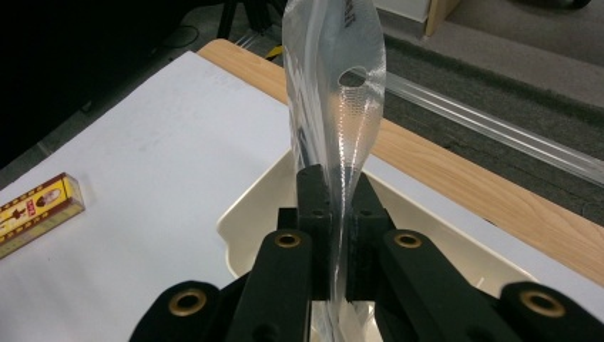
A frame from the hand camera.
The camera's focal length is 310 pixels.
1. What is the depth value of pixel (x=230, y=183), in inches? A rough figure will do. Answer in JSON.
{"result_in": 16}
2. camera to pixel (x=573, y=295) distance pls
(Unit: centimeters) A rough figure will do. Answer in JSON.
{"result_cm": 28}
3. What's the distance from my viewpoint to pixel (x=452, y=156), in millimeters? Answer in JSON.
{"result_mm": 388}
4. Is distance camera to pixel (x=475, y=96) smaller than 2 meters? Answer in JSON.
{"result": true}
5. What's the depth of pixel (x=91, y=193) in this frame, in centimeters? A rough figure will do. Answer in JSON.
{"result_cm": 43}
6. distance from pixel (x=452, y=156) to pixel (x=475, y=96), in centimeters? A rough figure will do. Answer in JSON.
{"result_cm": 93}
